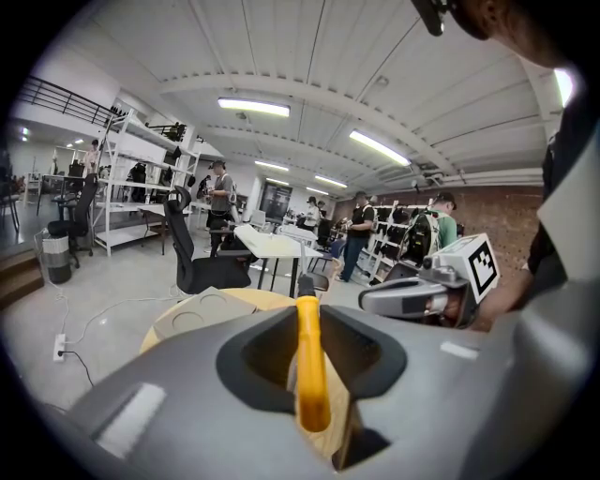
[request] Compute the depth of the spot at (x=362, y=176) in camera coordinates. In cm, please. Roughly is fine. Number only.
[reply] 413
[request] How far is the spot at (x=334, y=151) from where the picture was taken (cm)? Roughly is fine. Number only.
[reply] 332
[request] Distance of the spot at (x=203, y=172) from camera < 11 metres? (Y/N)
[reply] Y.
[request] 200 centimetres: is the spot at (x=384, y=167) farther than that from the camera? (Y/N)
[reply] Y.
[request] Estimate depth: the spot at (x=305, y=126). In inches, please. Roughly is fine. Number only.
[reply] 99
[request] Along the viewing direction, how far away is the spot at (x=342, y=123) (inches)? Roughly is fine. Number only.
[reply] 83
